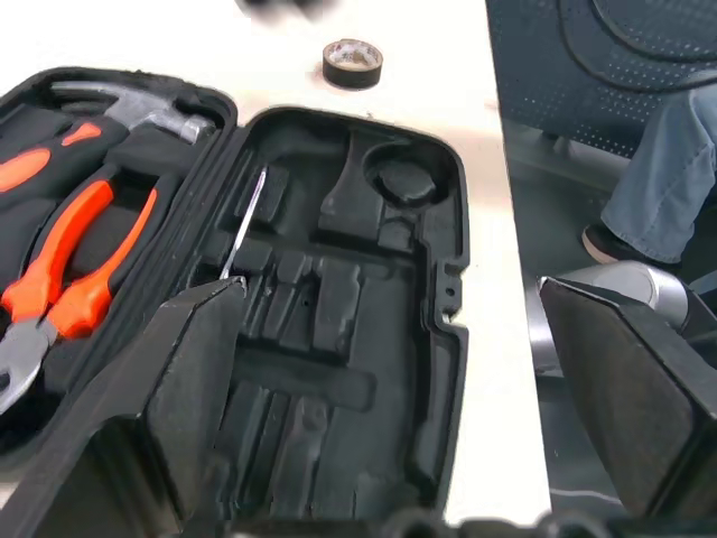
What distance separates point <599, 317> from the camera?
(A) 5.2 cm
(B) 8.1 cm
(B) 8.1 cm
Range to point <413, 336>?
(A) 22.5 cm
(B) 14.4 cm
(A) 22.5 cm
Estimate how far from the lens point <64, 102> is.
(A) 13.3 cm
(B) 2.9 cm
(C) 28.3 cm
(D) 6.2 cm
(C) 28.3 cm
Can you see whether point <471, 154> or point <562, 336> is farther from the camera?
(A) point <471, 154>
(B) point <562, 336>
(A) point <471, 154>
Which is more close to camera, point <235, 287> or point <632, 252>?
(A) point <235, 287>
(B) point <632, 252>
(A) point <235, 287>
